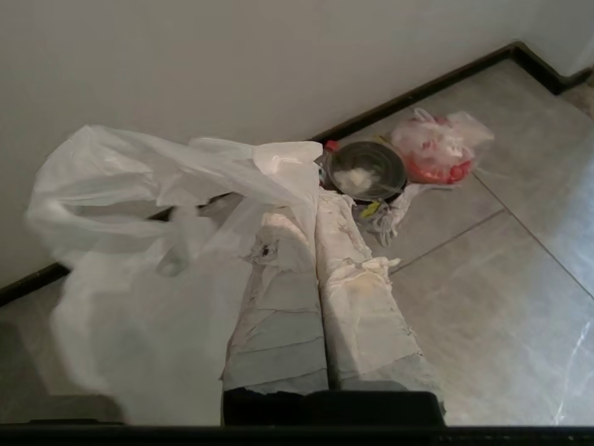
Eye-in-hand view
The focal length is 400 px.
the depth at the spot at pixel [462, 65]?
113.2 centimeters.
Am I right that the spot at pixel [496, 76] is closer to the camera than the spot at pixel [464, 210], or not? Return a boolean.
False
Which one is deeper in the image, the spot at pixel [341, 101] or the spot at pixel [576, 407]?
The spot at pixel [341, 101].
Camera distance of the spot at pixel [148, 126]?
70.3 centimeters.
